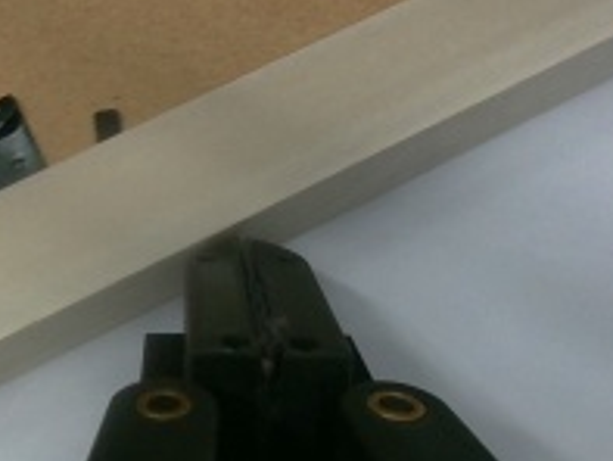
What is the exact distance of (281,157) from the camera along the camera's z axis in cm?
10.4

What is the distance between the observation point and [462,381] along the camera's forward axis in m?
0.12

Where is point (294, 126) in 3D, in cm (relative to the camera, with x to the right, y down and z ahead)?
(-0.2, -1.6, 10.8)

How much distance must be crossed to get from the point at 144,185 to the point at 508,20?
6.5 cm

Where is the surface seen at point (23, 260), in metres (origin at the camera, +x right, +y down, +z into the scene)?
(-0.041, 0.004, 0.094)

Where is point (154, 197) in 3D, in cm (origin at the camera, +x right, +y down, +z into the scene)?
(-2.3, -0.5, 10.0)

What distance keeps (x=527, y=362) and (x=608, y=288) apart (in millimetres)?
20

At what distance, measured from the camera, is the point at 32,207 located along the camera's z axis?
10.0 centimetres

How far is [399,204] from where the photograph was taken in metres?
0.12

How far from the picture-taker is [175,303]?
0.354ft

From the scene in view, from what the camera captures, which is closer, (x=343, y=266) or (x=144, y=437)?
(x=144, y=437)

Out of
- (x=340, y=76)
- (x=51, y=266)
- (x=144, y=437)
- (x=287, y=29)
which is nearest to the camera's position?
(x=144, y=437)

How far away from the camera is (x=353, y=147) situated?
0.10m

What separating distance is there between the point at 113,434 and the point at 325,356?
0.03 m

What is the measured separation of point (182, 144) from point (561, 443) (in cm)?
7.6

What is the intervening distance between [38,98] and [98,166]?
0.03 meters

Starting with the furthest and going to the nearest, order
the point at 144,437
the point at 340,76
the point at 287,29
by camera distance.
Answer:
1. the point at 287,29
2. the point at 340,76
3. the point at 144,437

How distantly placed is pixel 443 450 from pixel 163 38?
99 millimetres

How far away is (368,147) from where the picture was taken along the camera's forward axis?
104 millimetres

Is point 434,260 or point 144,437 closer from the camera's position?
point 144,437

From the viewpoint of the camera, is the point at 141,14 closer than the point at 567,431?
No

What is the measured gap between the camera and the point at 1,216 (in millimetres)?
99

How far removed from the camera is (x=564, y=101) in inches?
5.06
